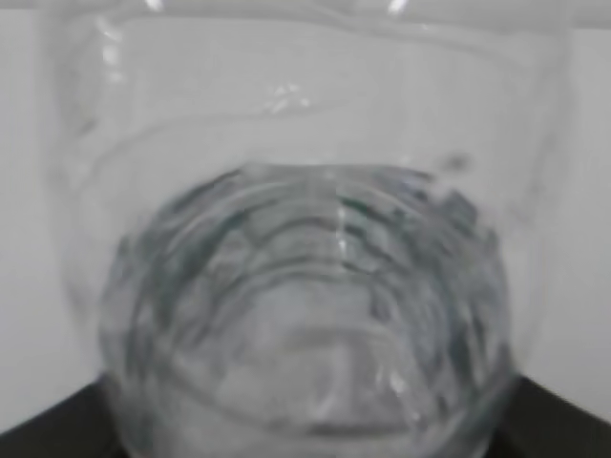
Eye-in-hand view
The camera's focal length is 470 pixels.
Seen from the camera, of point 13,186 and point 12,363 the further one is point 13,186.
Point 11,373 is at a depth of seventeen centimetres.
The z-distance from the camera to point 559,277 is nineteen centimetres.
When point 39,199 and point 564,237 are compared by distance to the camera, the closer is point 564,237.
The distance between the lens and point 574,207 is twenty-one centimetres.
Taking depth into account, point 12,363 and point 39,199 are ten centimetres apart.
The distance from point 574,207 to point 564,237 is two centimetres.
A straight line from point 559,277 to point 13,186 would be twenty-seven centimetres long.
